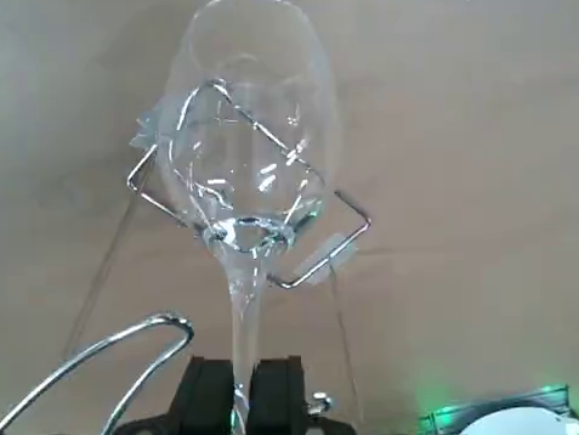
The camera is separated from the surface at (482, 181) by 42.8 cm.
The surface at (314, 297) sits 50.2 cm from the camera.
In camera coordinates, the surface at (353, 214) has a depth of 44.2 cm.
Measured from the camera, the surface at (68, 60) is 35.0 cm away.
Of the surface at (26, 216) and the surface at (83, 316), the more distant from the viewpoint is the surface at (83, 316).
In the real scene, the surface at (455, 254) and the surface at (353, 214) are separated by 11.9 cm, point to point.
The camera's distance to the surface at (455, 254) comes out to 47.6 cm.
